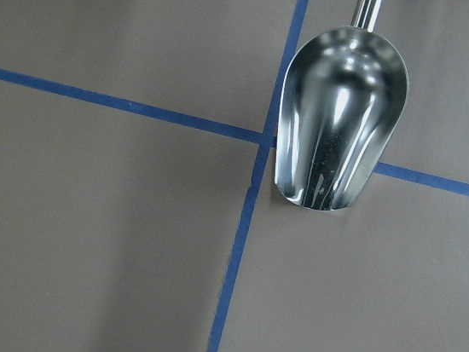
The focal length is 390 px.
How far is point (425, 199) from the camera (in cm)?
34.2
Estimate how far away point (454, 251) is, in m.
0.338
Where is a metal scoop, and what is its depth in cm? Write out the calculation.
Position in the image: (345, 85)
Endpoints: (287, 70), (400, 114)
Apparent size = √((400 - 287)² + (114 - 70)²) = 121 px
True size ≈ 9.5 cm
Distance from the camera = focal length × true size / apparent size = 390 × 9.5 / 121 = 30.6 cm
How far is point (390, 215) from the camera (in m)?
0.342
